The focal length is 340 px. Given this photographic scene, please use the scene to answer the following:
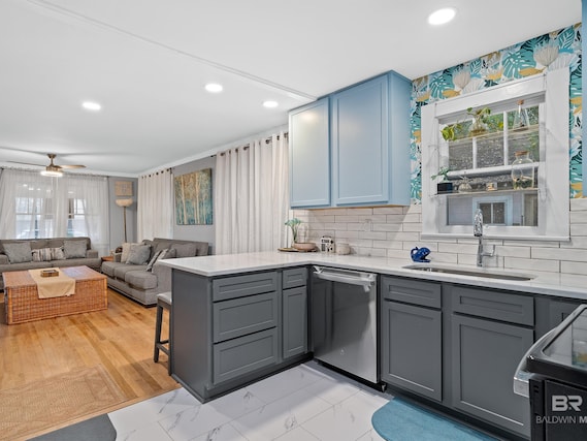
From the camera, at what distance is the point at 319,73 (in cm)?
277

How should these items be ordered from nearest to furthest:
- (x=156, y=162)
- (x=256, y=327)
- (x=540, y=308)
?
(x=540, y=308) → (x=256, y=327) → (x=156, y=162)

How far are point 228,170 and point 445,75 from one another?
314 cm

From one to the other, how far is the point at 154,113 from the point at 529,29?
10.9ft

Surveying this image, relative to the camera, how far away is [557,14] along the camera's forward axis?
2.01 meters

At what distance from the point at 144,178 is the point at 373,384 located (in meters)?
6.84

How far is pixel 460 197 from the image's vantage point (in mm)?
2668

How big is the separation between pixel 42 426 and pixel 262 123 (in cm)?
335

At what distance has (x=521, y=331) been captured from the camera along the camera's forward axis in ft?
5.91

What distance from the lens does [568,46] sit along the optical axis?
2134mm

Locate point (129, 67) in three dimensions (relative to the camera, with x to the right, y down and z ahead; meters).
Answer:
(-1.25, -1.16, 2.58)

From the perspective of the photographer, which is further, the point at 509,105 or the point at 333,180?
the point at 333,180

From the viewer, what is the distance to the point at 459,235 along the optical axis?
8.52 ft

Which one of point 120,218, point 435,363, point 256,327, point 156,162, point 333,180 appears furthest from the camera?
point 120,218

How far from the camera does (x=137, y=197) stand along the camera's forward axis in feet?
26.6

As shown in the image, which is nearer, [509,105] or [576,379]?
[576,379]

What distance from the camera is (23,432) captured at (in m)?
2.02

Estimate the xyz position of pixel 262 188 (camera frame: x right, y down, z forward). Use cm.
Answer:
(-39, -40, 429)

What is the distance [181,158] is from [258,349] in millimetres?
4607

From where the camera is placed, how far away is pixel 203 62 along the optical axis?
2511 mm

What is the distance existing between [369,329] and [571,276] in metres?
1.28

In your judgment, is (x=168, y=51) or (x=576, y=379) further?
(x=168, y=51)

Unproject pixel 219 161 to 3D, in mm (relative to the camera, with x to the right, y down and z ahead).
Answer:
(-1126, -891, 5152)
